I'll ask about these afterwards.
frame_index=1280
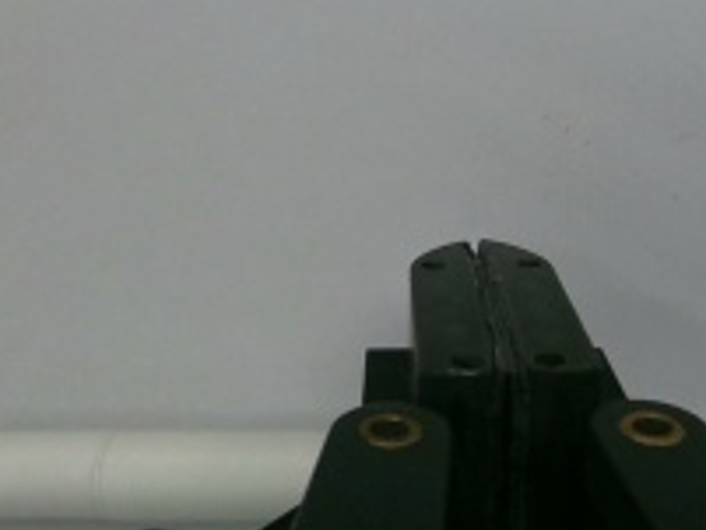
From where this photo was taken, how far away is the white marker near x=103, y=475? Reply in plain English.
Maybe 11.7 cm.
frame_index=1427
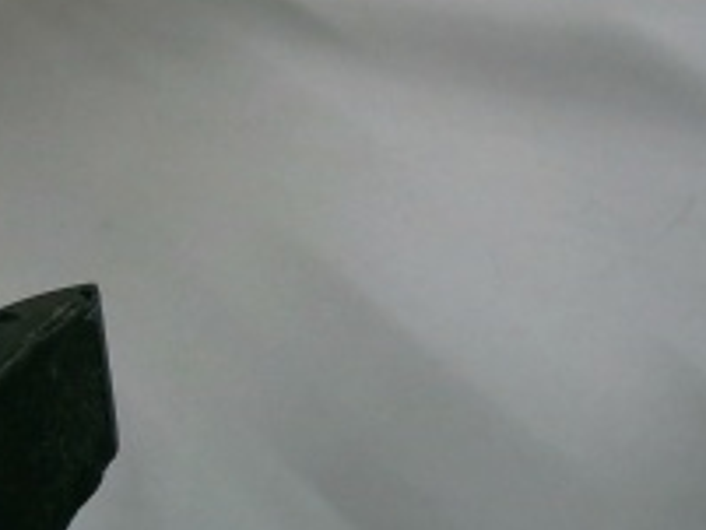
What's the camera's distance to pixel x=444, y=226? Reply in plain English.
The depth is 13.7 cm.
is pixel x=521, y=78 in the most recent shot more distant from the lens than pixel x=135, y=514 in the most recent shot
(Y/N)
Y
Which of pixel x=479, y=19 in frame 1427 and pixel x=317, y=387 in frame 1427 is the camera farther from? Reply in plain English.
pixel x=479, y=19 in frame 1427
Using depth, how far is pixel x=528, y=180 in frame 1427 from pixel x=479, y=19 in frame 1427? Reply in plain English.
About 4.0 cm.
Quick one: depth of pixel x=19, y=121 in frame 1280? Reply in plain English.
The depth is 16.5 cm.
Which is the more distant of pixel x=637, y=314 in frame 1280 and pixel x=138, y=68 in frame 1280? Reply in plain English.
Pixel x=138, y=68 in frame 1280 is further.
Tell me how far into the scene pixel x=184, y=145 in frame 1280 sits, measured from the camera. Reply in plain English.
Maybe 15.5 cm.
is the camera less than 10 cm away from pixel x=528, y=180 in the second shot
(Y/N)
N
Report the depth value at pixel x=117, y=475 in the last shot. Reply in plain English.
It's roughly 12.7 cm from the lens.
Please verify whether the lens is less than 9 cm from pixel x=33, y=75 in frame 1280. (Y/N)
N
